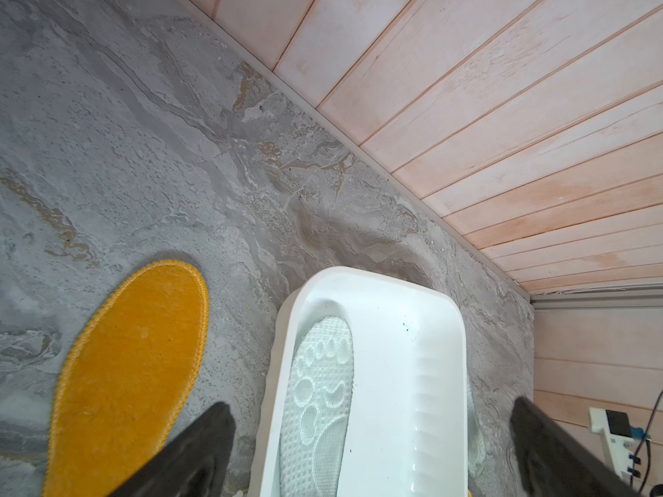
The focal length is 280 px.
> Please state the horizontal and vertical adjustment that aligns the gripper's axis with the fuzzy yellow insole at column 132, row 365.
0.176 m to the left; 0.071 m down
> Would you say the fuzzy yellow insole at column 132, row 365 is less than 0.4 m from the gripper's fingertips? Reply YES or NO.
YES
